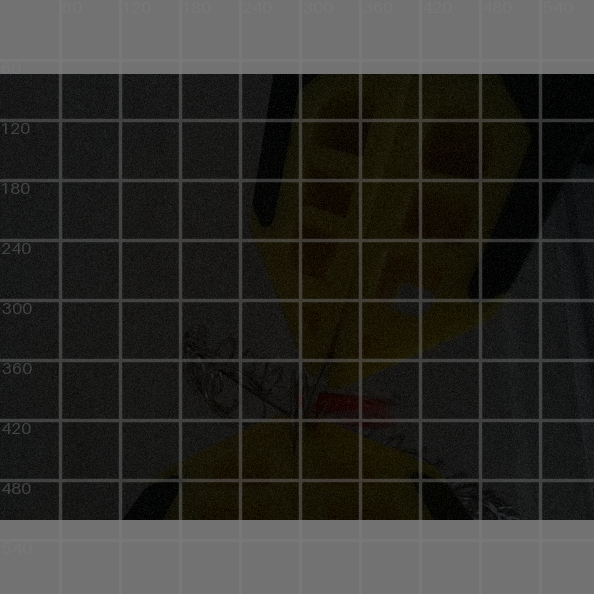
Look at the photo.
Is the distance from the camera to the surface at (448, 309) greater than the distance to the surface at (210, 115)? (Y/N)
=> N.
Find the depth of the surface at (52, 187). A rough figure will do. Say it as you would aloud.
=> Four hundred nine millimetres.
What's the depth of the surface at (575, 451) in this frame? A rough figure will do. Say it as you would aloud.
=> Two hundred thirty-seven millimetres.
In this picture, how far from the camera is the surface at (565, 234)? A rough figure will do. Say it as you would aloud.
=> Two hundred eighty-six millimetres.
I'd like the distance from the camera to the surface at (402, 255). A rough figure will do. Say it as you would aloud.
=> Sixty-three millimetres.
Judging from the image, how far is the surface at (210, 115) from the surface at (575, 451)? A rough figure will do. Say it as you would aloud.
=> Four hundred forty-two millimetres.
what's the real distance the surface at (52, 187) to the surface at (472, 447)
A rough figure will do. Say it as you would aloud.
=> Four hundred eighty-four millimetres.
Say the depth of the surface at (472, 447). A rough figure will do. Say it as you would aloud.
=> Two hundred forty-eight millimetres.
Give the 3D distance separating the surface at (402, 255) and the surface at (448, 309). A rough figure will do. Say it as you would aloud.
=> Twelve millimetres.
